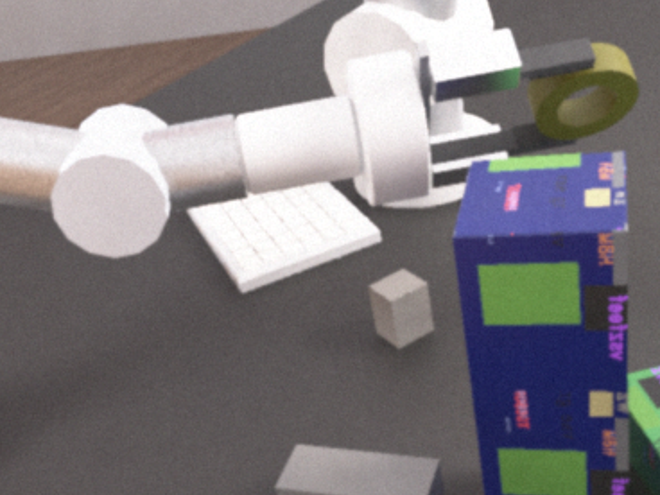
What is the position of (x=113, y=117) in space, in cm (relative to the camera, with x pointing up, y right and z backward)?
(7.2, -12.0, -52.5)

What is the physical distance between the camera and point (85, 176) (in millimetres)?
489

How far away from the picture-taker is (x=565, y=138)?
0.545 metres

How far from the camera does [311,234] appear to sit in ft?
2.697

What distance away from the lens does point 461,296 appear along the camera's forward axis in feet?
1.369

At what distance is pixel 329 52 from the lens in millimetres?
829

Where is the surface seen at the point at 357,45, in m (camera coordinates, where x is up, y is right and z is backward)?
(0.169, 0.023, -0.808)

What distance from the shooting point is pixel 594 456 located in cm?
44.9

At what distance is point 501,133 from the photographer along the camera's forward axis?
0.556m

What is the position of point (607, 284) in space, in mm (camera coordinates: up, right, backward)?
(-16, 115, -397)

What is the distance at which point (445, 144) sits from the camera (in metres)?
0.555

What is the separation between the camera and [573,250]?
1.288 ft
